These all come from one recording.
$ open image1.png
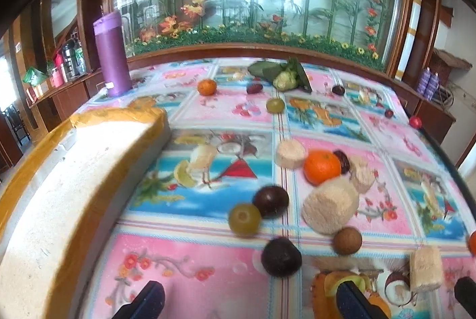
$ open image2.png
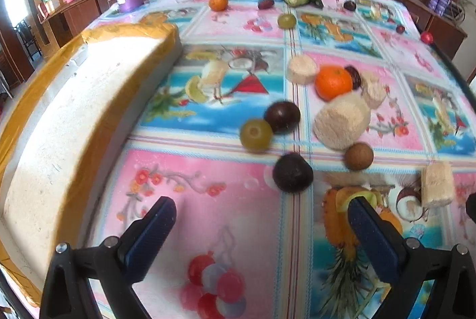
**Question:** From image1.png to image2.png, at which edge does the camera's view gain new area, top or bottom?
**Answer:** bottom

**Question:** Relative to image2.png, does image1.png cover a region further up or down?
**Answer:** up

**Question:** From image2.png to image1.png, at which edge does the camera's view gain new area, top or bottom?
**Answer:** top

